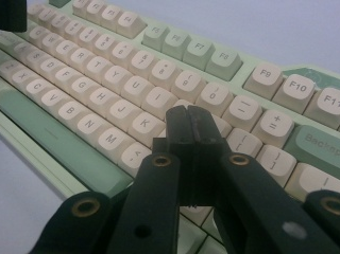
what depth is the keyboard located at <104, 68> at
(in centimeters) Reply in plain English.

Seen from the camera, the keyboard located at <104, 68> lies at a depth of 16.3 cm.

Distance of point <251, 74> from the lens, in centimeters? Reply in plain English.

Point <251, 74> lies at roughly 13.9 cm from the camera.

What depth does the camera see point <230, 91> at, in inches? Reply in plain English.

Point <230, 91> is at a depth of 5.4 in.

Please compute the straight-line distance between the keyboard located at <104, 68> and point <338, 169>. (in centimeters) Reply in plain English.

The actual distance between the keyboard located at <104, 68> and point <338, 169> is close to 15.0 cm.

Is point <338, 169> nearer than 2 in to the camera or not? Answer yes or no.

No

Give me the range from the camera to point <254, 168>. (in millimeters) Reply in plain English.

The camera is separated from point <254, 168> by 62 mm.

